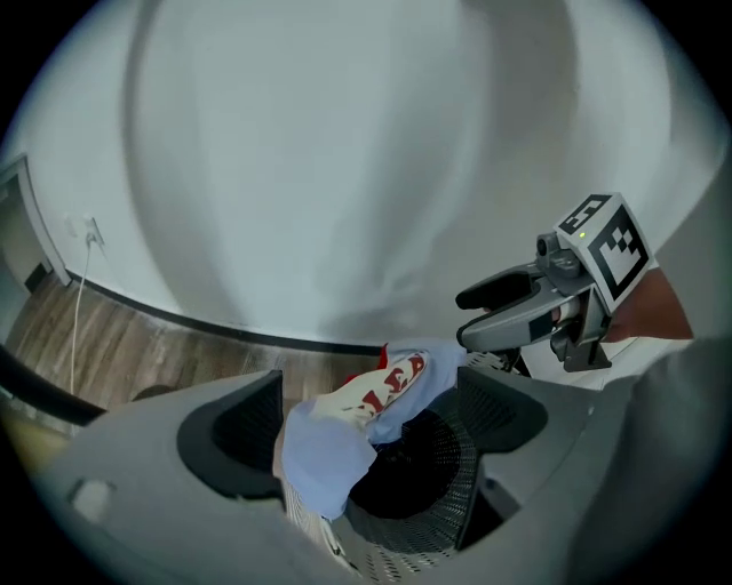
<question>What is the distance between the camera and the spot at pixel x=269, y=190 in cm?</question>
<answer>Roughly 21.1 cm.</answer>
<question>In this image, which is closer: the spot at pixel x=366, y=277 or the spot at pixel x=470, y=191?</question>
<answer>The spot at pixel x=470, y=191.</answer>
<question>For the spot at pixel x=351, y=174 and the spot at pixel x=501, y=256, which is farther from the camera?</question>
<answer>The spot at pixel x=501, y=256.</answer>
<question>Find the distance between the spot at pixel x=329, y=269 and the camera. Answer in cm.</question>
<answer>Roughly 32.6 cm.</answer>
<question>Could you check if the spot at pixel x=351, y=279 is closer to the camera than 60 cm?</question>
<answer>Yes.</answer>
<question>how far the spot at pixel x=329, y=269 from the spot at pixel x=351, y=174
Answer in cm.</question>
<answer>Roughly 17.4 cm.</answer>
